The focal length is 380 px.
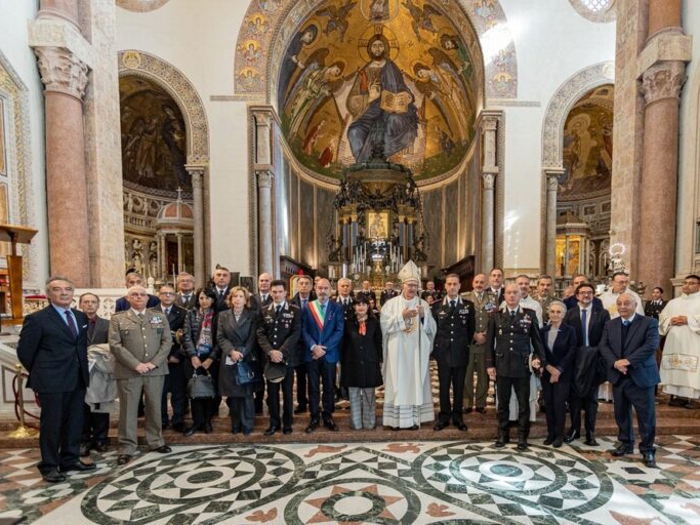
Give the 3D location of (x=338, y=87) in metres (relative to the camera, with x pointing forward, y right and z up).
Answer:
(18.98, -0.56, 8.79)

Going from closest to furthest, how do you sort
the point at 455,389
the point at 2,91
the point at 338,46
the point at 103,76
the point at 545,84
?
the point at 455,389, the point at 2,91, the point at 103,76, the point at 545,84, the point at 338,46

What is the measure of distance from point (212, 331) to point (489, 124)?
474 inches

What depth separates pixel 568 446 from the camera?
14.2 feet

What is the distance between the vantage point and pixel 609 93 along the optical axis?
13925 mm

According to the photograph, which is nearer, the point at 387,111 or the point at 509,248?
the point at 509,248

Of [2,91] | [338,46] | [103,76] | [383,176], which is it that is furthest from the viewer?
[383,176]

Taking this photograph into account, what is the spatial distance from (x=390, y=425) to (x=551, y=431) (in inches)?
72.9

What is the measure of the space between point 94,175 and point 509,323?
7.57 m

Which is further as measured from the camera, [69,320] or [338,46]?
[338,46]

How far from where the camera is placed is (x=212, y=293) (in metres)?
4.93

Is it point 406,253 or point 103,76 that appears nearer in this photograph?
point 103,76

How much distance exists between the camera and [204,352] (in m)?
4.50

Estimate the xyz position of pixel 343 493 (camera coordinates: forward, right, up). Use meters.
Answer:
(3.40, -0.05, -2.08)

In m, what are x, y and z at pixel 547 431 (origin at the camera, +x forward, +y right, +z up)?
(4.50, 2.36, -2.01)

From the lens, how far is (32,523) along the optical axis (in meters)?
3.00

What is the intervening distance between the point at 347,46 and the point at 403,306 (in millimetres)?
16024

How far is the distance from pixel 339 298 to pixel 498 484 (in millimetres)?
2786

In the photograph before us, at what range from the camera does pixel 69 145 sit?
6747mm

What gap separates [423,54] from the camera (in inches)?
671

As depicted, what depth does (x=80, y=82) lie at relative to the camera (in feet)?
22.6

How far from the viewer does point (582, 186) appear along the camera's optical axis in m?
19.0

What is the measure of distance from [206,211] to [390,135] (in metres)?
12.4
